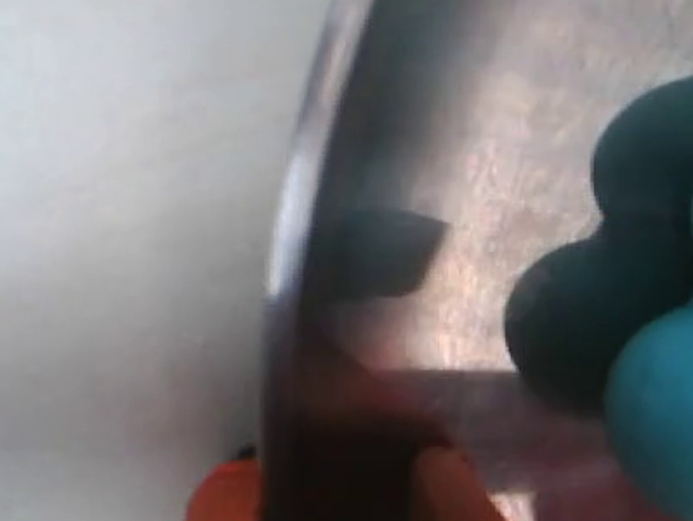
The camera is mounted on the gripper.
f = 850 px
- How far back from the lens is point column 73, row 2 in inches?
- 4.0 in.
- How far back from the lens is point column 466, row 129 in inches?
- 4.6 in.
- How far back from the lens is point column 386, row 254 in inches?
- 4.6 in.
- How far back from the lens is point column 601, row 117 in inches?
- 4.9 in.
- How far back from the lens is point column 666, row 13 in inches?
- 4.8 in.
- How far back from the lens is point column 84, row 207 in inches?
- 4.3 in.
- Given 2.2 in, is point column 230, row 112 nearer the camera than that?
- No.
